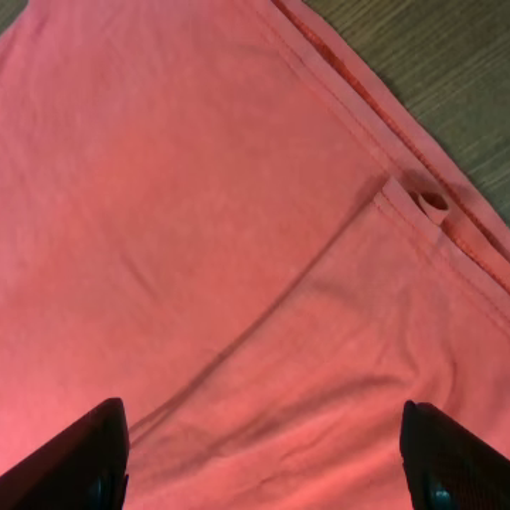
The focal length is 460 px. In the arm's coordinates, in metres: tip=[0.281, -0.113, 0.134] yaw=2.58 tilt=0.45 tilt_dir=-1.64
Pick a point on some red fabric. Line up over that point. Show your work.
Red fabric: pixel (145, 235)
Where the gripper would land: (338, 311)
Error right in the image ≈ -0.110 m
Error up in the image ≈ 0.038 m
Image right, in the arm's axes = (cos(yaw), sin(yaw)) = (cos(2.58), sin(2.58)) = (-0.846, 0.533)
Image up, in the arm's axes = (-sin(yaw), cos(yaw)) = (-0.533, -0.846)
Move = error right × image right + error up × image up = -0.110 × (-0.846, 0.533) + 0.038 × (-0.533, -0.846) = (0.073, -0.091) m
New position = tip + move = (0.281, -0.113) + (0.073, -0.091) = (0.354, -0.204) m
Length of the move = √(0.073² + (-0.091)²) = 0.117 m
Lined up already (within 0.02 m)? 0.117 ≥ 0.02, so no
